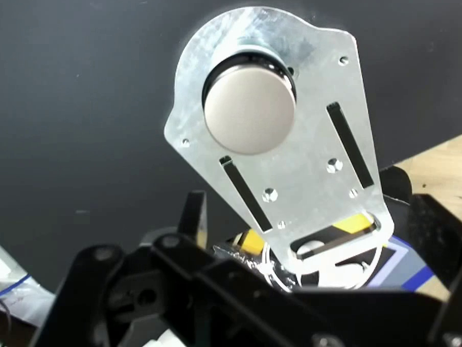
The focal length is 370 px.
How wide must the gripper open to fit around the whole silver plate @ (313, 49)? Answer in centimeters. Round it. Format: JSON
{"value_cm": 17}
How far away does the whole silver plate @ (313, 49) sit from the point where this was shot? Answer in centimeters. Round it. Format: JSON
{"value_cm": 31}
